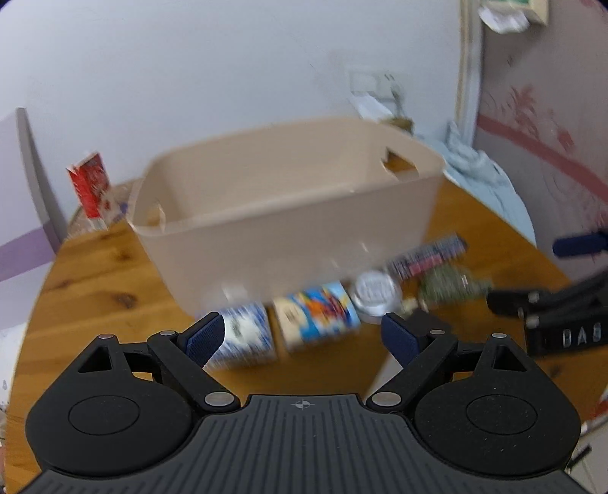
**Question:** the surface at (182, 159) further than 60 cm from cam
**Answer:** no

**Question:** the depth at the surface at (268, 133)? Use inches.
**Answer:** Depth: 13.8 in.

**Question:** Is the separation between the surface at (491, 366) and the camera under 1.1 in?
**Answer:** no

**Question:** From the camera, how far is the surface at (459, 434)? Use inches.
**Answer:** Roughly 1.7 in.

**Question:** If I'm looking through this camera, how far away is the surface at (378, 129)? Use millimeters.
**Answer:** About 345 mm.

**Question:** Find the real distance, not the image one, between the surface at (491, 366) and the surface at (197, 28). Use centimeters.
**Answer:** Best guess: 66.8 cm.

